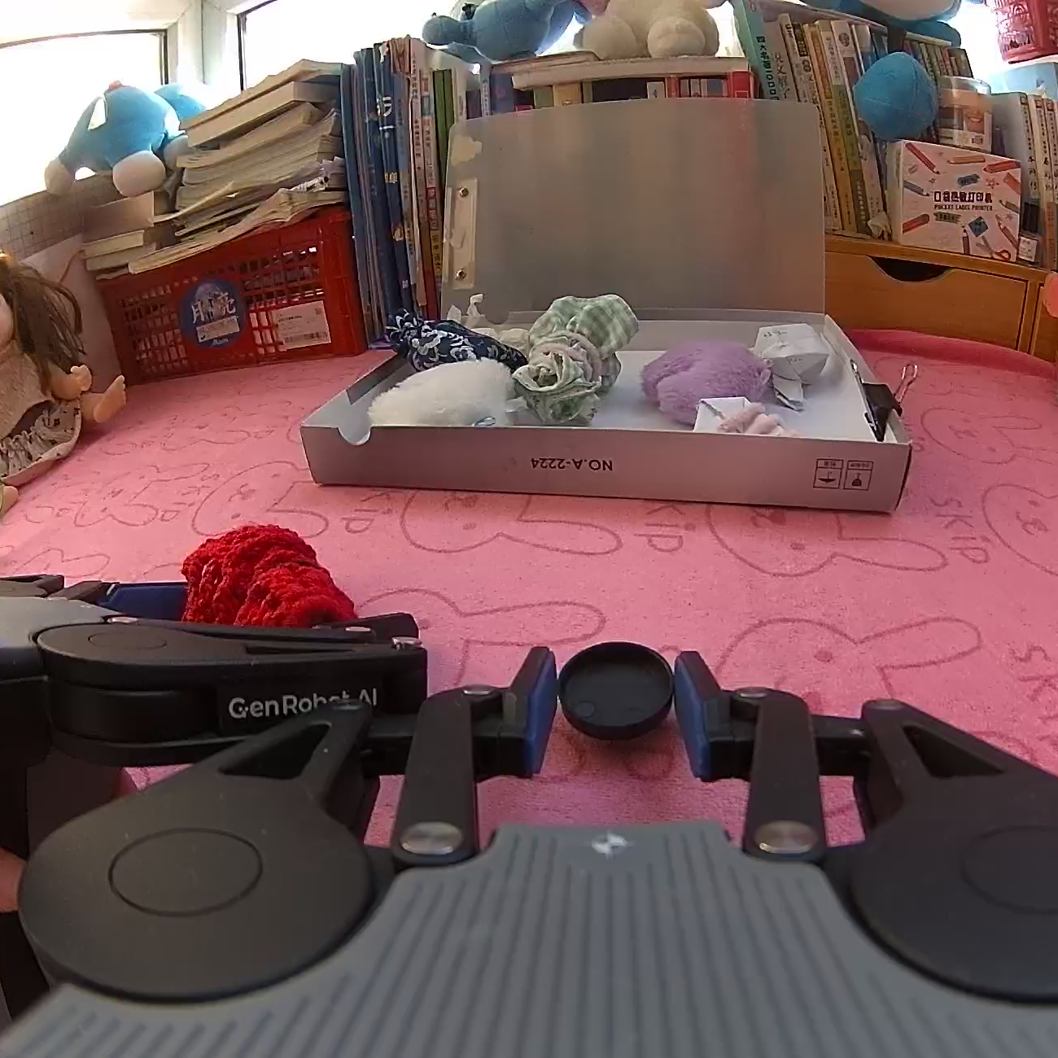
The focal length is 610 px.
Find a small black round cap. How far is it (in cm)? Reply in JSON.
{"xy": [616, 690], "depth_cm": 15.6}
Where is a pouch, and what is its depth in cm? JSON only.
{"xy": [264, 579], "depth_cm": 16.3}
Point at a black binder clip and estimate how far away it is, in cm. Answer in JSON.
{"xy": [883, 400], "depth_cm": 27.8}
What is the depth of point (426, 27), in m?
0.41
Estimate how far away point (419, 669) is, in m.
0.13
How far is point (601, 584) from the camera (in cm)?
22.5
